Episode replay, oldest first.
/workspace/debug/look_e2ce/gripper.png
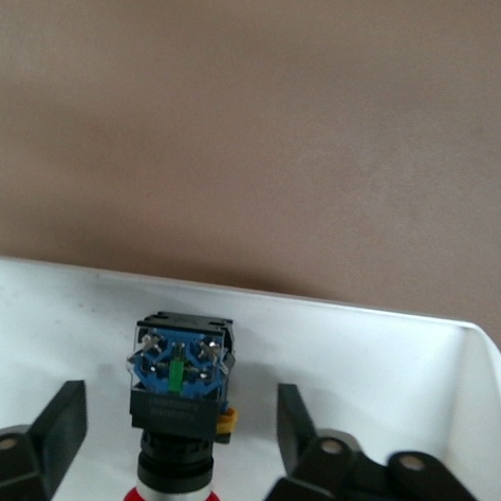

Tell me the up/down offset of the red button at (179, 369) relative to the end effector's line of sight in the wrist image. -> Up: 11 mm
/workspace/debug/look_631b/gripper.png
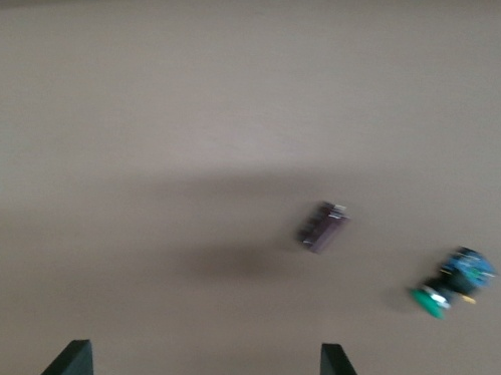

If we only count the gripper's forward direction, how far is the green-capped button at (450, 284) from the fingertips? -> 239 mm
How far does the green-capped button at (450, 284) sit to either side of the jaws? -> Right: 241 mm
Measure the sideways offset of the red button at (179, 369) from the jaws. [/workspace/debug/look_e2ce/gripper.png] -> Left: 2 mm
